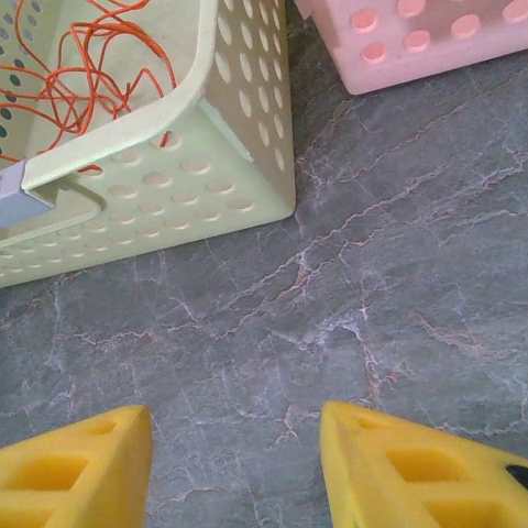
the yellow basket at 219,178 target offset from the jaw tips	0.2 inches left, then 1.3 inches up, then 2.8 inches forward
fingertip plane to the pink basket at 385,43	3.8 inches
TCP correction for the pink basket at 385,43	2.1 inches right, then 3.0 inches up
